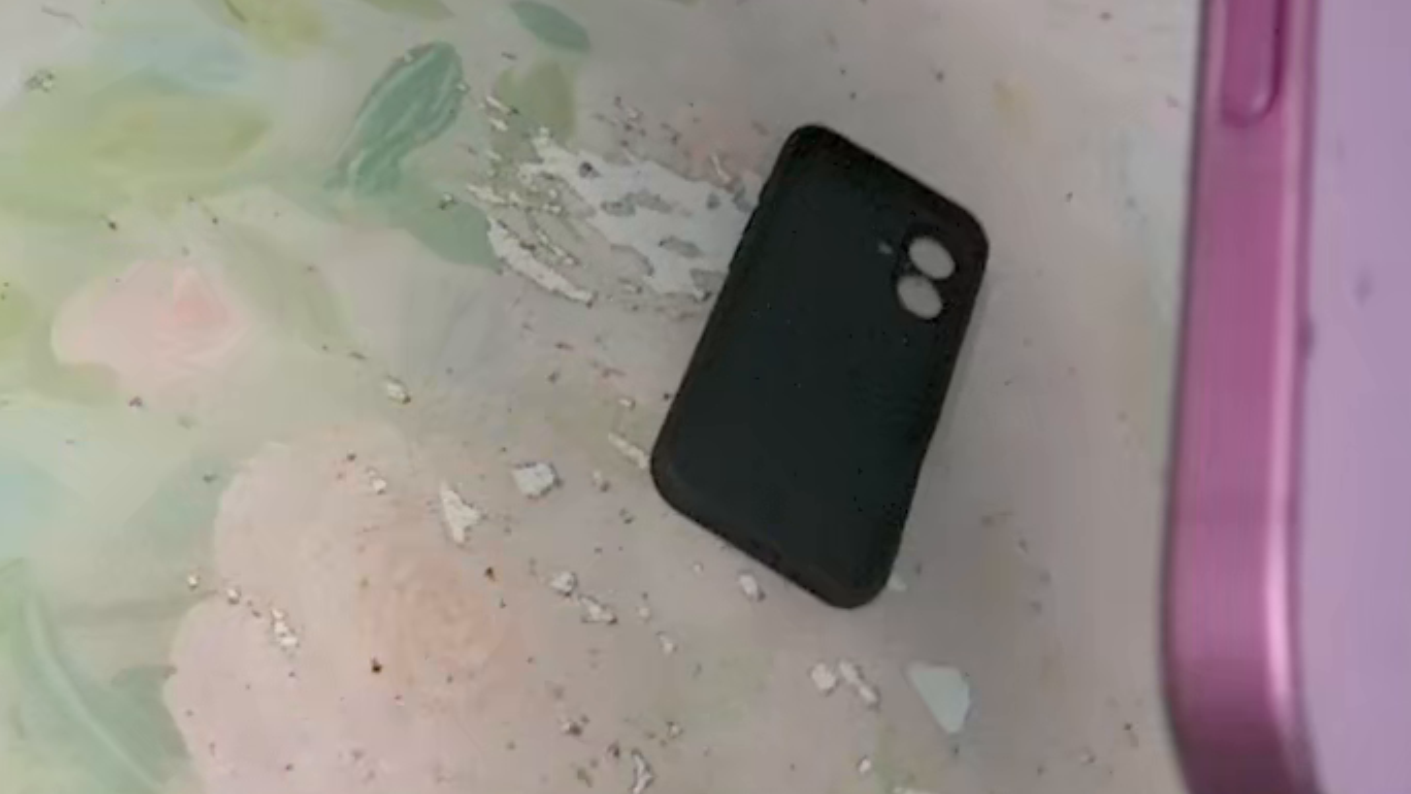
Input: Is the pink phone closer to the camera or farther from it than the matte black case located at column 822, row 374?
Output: closer
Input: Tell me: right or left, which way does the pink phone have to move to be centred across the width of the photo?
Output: left
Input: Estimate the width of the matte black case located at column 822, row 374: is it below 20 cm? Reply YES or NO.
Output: YES
